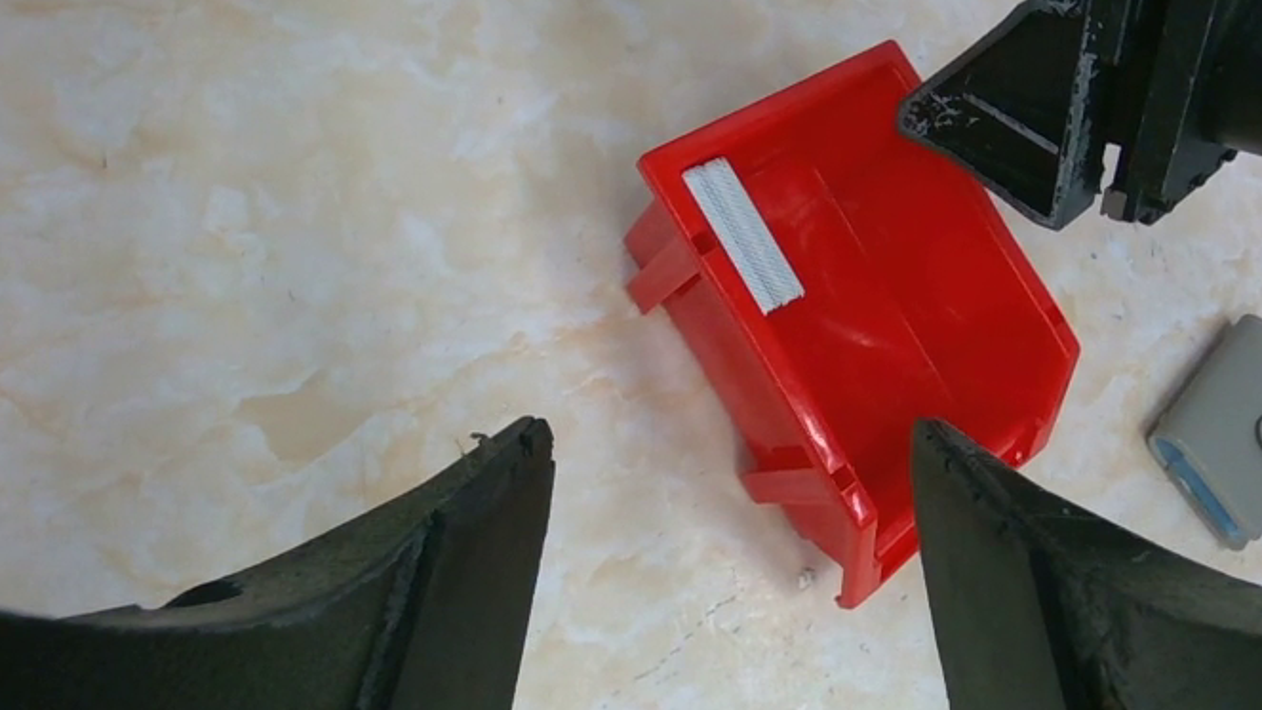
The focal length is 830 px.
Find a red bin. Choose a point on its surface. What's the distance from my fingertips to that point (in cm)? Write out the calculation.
Where the fingertips would meet: at (729, 440), depth ≈ 14.9 cm
Red bin: at (842, 280), depth ≈ 37.2 cm
Ahead = object depth − fingertip depth = 37.2 − 14.9 = 22.3 cm
Right of the fingertips ≈ 5.1 cm
Down from the fingertips ≈ -4.3 cm
Distance = √(ahead² + right² + down²) = √(22.3² + 5.1² + (-4.3)²) = 23.3 cm
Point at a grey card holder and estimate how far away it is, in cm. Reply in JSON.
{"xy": [1234, 438], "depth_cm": 41.5}
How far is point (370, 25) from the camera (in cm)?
32.0
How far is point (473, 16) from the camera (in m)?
0.336
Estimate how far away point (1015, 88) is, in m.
0.245
